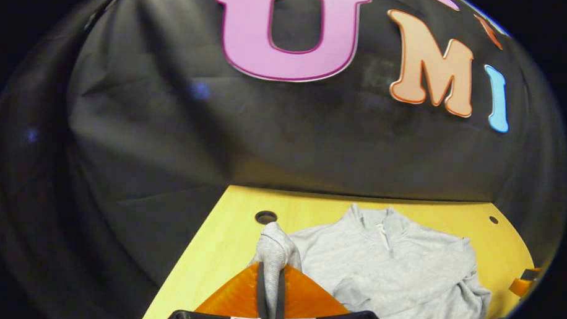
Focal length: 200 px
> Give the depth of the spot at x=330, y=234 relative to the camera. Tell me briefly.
About 0.385 meters.
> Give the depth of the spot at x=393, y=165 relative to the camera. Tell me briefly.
About 0.492 meters.
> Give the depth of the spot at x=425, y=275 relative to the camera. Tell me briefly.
About 0.237 meters.
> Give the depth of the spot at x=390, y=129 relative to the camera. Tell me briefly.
About 0.443 meters.
